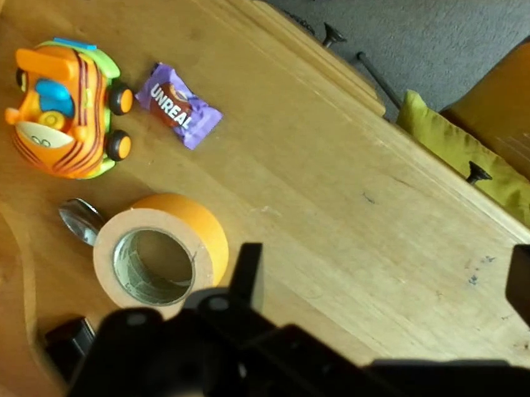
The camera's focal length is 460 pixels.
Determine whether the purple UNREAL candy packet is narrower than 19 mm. no
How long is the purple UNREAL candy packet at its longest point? 71 mm
